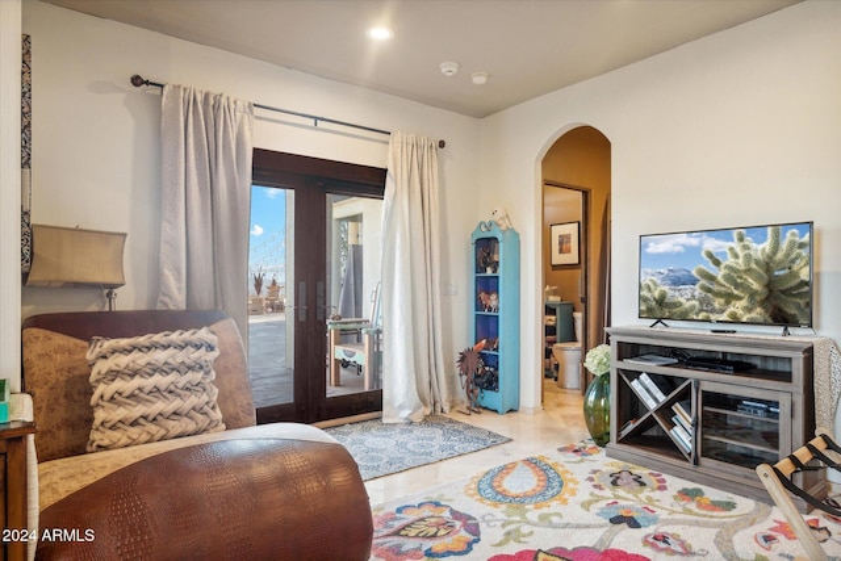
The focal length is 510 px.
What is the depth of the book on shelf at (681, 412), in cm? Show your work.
Edge pixels: (677, 401), (688, 427)
True span: about 15.6 cm
Span in the image = sqrt((688 - 677)^2 + (427 - 401)^2) = 28 px
Depth = focal length * true span / span in the image = 510 * 15.6 / 28 = 284.1 cm
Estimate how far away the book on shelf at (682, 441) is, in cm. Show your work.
Edge pixels: (673, 426), (692, 451)
True span: about 17.0 cm
Span in the image = sqrt((692 - 673)^2 + (451 - 426)^2) = 31 px
Depth = focal length * true span / span in the image = 510 * 17.0 / 31 = 279.7 cm
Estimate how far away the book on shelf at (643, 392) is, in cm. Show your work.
Edge pixels: (632, 380), (653, 408)
True span: about 20.9 cm
Span in the image = sqrt((653 - 632)^2 + (408 - 380)^2) = 35 px
Depth = focal length * true span / span in the image = 510 * 20.9 / 35 = 304.5 cm
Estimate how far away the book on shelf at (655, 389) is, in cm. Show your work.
Edge pixels: (642, 373), (665, 399)
True span: about 20.8 cm
Span in the image = sqrt((665 - 642)^2 + (399 - 373)^2) = 35 px
Depth = focal length * true span / span in the image = 510 * 20.8 / 35 = 303.1 cm
